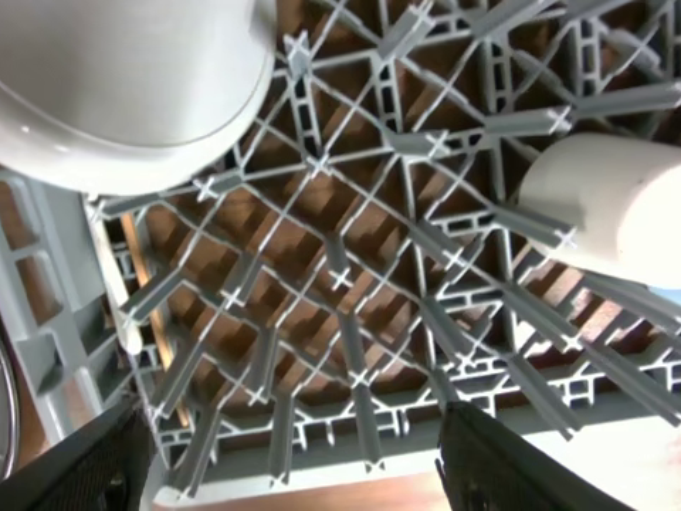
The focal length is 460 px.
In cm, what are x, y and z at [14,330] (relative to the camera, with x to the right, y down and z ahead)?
(-16.0, 3.7, 21.1)

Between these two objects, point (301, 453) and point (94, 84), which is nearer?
point (94, 84)

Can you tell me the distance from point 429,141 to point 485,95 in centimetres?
9.5

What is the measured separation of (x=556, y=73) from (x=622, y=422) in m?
0.232

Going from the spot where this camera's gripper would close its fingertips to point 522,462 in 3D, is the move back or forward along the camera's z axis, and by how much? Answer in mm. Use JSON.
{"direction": "back", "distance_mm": 25}

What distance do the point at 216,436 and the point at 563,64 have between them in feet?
1.084

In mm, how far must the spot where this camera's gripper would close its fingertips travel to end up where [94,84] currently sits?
139

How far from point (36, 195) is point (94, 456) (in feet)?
0.725

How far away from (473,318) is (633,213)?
0.133m

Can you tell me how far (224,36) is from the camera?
8.26 inches

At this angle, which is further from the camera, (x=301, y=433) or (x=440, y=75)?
(x=301, y=433)

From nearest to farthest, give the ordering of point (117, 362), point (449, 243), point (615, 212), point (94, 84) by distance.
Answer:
point (94, 84), point (615, 212), point (449, 243), point (117, 362)

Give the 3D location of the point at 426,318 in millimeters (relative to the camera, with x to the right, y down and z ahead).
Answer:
(53, 40, 295)

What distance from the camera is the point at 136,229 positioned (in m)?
0.288

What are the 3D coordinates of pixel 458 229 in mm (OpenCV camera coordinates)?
(74, -17, 301)

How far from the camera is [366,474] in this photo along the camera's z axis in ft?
1.062

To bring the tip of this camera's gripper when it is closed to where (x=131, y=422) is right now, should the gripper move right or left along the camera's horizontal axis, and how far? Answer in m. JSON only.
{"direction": "left", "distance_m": 0.029}

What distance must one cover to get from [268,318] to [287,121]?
0.135 metres

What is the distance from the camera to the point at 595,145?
250 mm

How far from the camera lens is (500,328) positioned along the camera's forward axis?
0.329m

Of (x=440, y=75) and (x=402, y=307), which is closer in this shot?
(x=440, y=75)

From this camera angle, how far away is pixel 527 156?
0.291 meters

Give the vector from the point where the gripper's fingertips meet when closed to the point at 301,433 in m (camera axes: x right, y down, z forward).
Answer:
(-0.019, 0.094, 0.237)

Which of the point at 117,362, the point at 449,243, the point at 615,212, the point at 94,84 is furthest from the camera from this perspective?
the point at 117,362

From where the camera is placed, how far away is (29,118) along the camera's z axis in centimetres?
14.0

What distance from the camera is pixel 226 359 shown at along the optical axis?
32.2 cm

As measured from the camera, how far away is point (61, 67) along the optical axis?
0.485 feet
